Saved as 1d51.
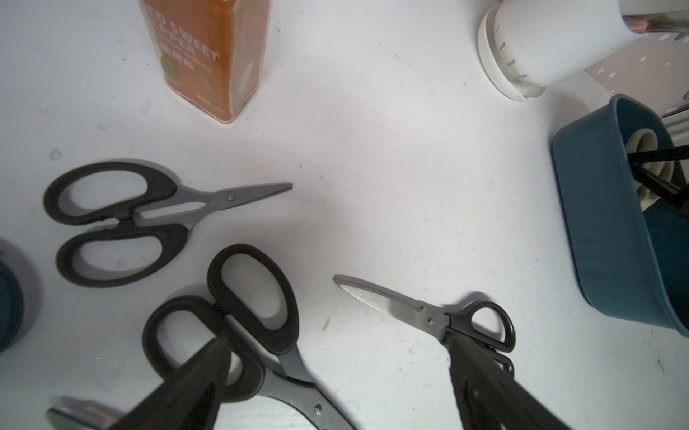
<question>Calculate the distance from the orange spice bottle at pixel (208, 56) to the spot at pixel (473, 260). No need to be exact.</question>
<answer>24 centimeters</answer>
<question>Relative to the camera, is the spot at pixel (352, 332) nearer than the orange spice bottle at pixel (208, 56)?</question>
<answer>No</answer>
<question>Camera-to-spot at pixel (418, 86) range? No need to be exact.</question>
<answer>24 centimeters</answer>
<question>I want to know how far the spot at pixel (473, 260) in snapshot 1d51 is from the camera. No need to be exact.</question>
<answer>22 centimeters</answer>
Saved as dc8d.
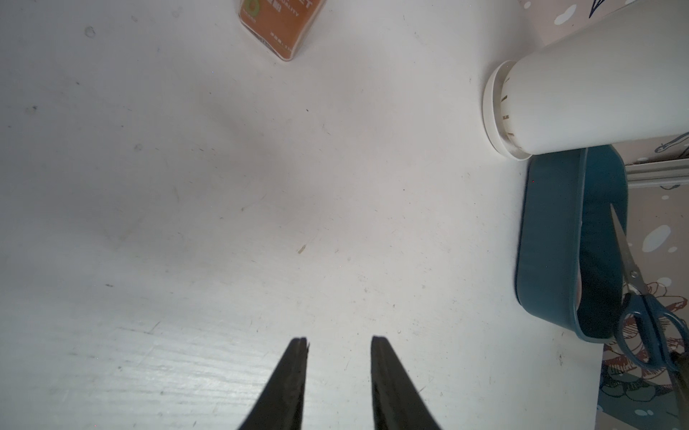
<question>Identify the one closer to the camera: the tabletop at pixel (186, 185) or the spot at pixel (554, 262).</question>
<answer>The tabletop at pixel (186, 185)</answer>
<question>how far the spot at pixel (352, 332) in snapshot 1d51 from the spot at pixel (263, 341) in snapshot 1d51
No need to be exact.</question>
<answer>6 centimeters</answer>
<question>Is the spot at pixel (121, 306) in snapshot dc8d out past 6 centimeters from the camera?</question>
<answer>Yes</answer>
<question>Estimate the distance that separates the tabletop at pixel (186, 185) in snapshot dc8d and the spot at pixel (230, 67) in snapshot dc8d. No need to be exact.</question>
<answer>8 centimeters</answer>
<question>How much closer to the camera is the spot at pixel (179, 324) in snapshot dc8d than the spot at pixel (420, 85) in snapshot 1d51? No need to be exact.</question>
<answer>9 centimeters</answer>
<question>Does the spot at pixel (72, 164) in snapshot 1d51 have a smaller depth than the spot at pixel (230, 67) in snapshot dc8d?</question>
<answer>Yes</answer>
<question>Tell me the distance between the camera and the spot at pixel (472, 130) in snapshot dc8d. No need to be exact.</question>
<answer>29 centimeters</answer>
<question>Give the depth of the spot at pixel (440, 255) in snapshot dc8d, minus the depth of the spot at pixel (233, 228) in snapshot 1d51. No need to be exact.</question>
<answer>11 centimeters</answer>
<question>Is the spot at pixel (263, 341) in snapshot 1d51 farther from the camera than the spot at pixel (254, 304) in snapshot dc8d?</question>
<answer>No</answer>
